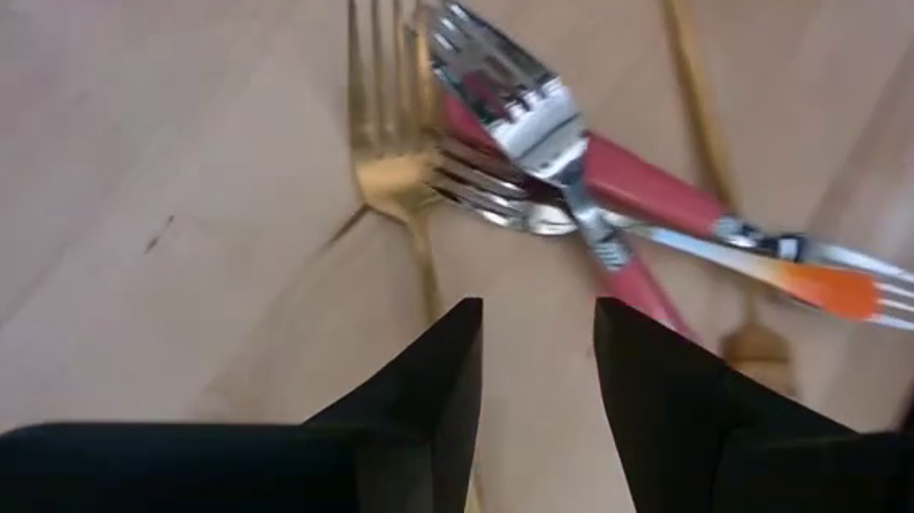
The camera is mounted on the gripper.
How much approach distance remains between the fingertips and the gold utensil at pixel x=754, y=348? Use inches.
2.8 inches
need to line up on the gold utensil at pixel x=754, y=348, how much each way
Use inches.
Right by 3.5 inches, then down by 2.1 inches
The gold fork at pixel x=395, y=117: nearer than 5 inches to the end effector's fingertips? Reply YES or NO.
YES
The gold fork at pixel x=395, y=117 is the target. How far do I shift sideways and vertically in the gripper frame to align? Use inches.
Left by 1.5 inches, then up by 1.3 inches
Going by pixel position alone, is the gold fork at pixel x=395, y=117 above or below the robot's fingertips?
Above
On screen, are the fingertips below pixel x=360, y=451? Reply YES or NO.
NO
